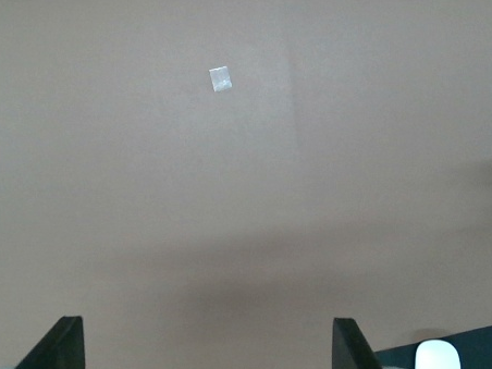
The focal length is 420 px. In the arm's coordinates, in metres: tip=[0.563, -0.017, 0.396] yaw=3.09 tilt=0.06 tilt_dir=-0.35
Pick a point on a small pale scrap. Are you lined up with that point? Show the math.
Small pale scrap: pixel (218, 75)
Where the gripper would land: (244, 193)
Offset right in the picture ≈ -0.032 m
Offset up in the picture ≈ 0.157 m
Picture right, in the arm's axes = (cos(yaw), sin(yaw)) = (cos(3.09), sin(3.09)) = (-0.999, 0.052)
Picture up, in the arm's axes = (-sin(yaw), cos(yaw)) = (-0.052, -0.999)
Move = offset right × picture right + offset up × picture up = -0.032 × (-0.999, 0.052) + 0.157 × (-0.052, -0.999) = (0.024, -0.159) m
New position = tip + move = (0.563, -0.017) + (0.024, -0.159) = (0.587, -0.176) m
Distance to move = √(0.024² + (-0.159)²) = 0.161 m
Lined up (within 0.02 m)? 0.161 ≥ 0.02, so no
